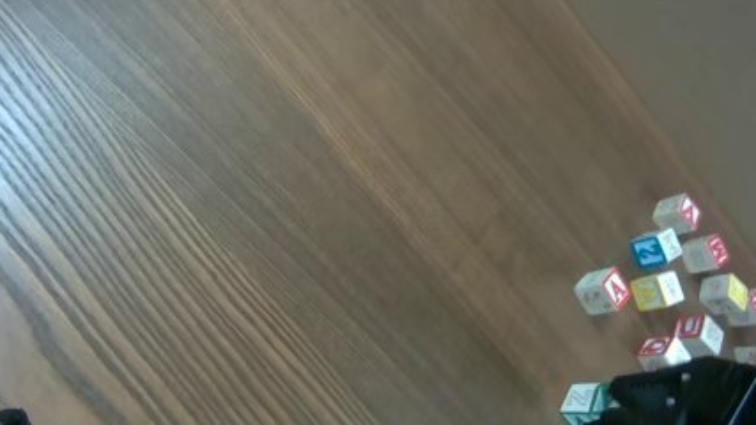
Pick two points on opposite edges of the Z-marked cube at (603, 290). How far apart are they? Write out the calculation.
Actual size ~ 4.2 cm
Opposite edges: (579, 297), (627, 285)
Apparent size = sqrt((627 - 579)**2 + (297 - 285)**2) = 49 px
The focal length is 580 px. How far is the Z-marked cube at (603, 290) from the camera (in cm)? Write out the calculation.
Distance = focal length * actual size / apparent size = 580 * 4.2 / 49 = 49.7 cm
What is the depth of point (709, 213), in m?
0.657
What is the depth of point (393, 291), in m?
0.430
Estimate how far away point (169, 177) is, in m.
0.372
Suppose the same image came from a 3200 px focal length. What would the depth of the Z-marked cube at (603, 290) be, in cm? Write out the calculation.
Distance = focal length * actual size / apparent size = 3200 * 4.2 / 49 = 274.3 cm
